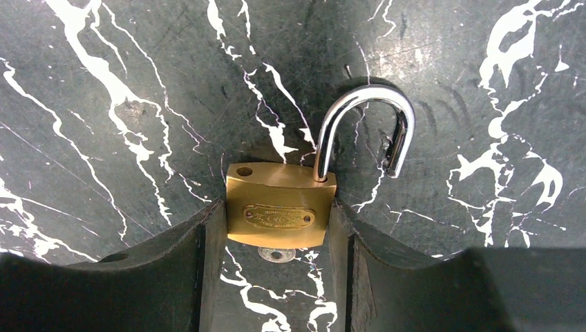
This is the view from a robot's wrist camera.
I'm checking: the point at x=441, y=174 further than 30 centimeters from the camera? No.
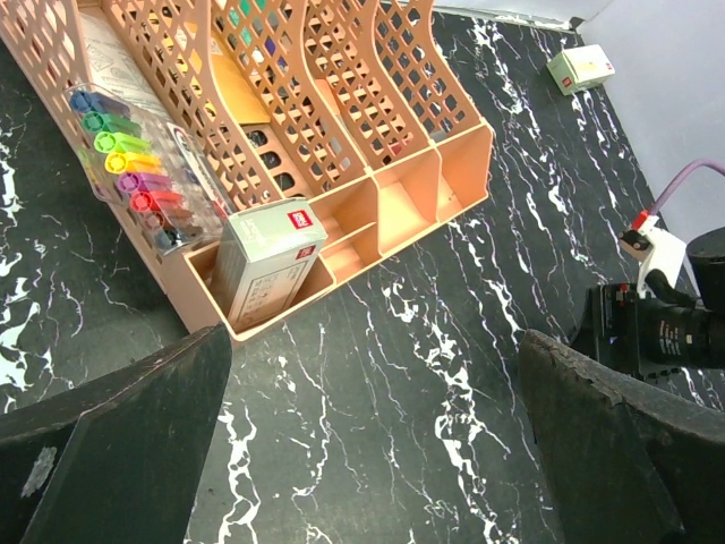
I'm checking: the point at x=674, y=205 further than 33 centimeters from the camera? Yes.
